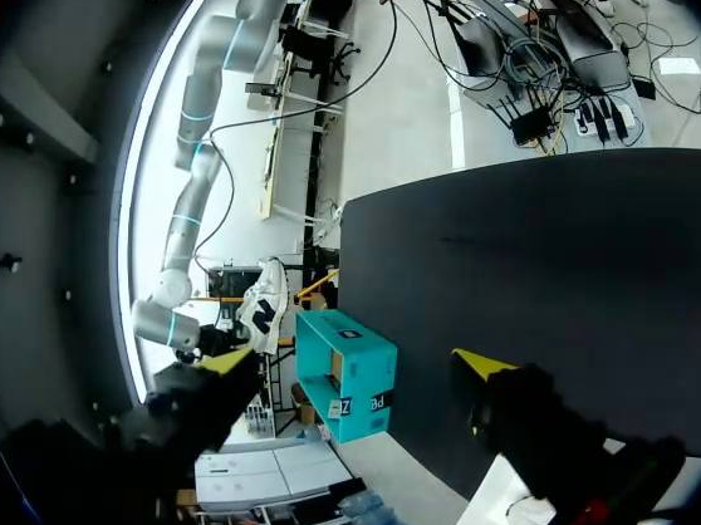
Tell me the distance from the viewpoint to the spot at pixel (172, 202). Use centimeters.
259.6
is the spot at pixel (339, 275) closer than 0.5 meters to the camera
Nope.
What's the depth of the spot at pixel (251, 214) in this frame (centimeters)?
310.1
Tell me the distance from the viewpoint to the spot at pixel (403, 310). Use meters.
0.637
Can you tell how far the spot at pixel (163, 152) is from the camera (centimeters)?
243.7
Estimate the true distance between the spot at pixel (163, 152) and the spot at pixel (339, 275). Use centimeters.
301.9
